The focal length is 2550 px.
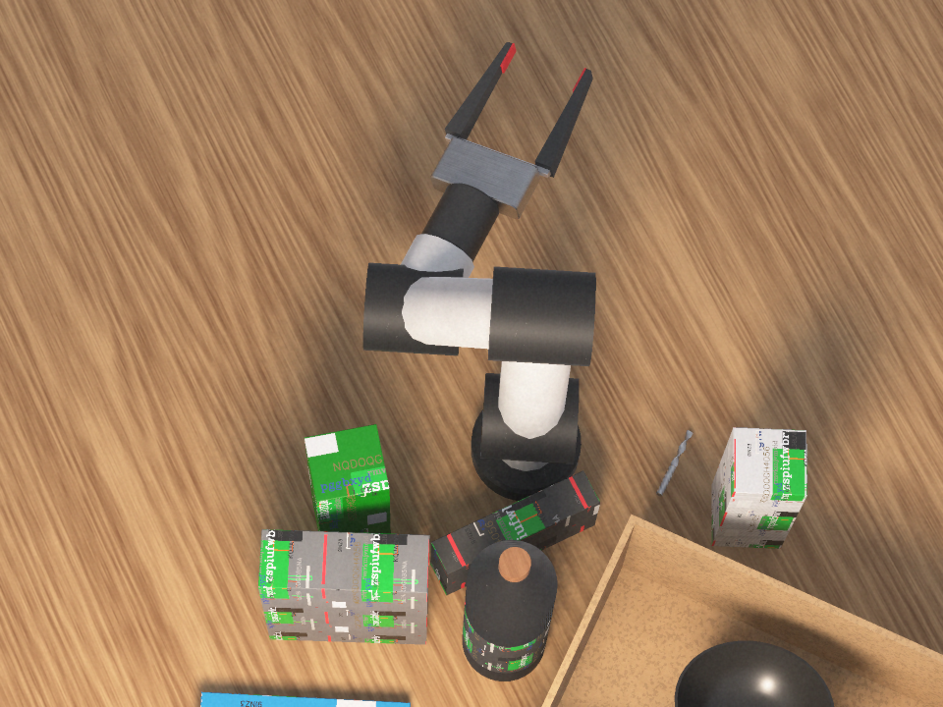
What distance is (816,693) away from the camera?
251.5 centimetres

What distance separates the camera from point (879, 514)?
2.73 metres

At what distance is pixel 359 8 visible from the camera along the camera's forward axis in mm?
2925

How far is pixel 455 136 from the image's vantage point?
2674 millimetres

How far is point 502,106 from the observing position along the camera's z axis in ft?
9.47

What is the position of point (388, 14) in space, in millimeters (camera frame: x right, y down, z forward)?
(-95, -389, 2923)

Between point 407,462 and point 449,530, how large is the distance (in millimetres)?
89

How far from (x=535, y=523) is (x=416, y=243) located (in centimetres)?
31.5

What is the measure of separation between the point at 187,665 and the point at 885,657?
2.364 ft

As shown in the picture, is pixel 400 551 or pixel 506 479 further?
pixel 506 479

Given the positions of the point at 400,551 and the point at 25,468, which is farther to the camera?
the point at 25,468

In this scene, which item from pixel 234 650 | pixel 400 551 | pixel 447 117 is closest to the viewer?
pixel 400 551

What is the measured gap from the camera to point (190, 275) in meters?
2.81

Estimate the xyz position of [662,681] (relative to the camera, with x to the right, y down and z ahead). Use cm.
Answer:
(20.0, 34.3, 266.1)

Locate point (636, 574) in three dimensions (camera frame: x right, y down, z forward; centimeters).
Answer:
(17.4, 23.5, 269.9)

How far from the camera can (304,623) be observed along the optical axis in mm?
2597

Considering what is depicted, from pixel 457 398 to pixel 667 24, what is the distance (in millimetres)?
516

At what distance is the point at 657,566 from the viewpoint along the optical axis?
2.64 m

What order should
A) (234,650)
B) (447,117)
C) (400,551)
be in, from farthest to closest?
1. (447,117)
2. (234,650)
3. (400,551)

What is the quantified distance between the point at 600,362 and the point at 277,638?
464mm

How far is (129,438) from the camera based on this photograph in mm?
2742

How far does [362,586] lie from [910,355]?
706 millimetres
